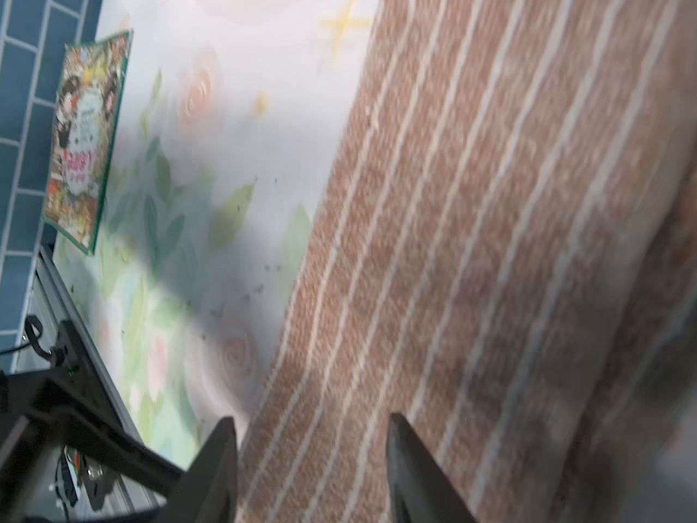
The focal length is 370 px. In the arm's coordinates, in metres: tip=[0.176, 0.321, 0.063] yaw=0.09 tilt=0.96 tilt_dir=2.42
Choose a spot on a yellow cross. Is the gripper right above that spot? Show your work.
Yellow cross: at (338, 24)
Where the gripper would land: (407, 387)
Error right in the image ≈ -0.028 m
Error up in the image ≈ 0.149 m
Image right, in the arm's axes = (cos(yaw), sin(yaw)) = (cos(0.09), sin(0.09)) = (0.996, 0.090)
Image up, in the arm's axes = (-sin(yaw), cos(yaw)) = (-0.090, 0.996)
Move = error right × image right + error up × image up = -0.028 × (0.996, 0.090) + 0.149 × (-0.090, 0.996) = (-0.041, 0.146) m
Target = tip + move = (0.176, 0.321) + (-0.041, 0.146) = (0.135, 0.467) m
Length of the move = √((-0.041)² + 0.146²) = 0.152 m
Lined up (within 0.02 m)? 0.152 ≥ 0.02, so no
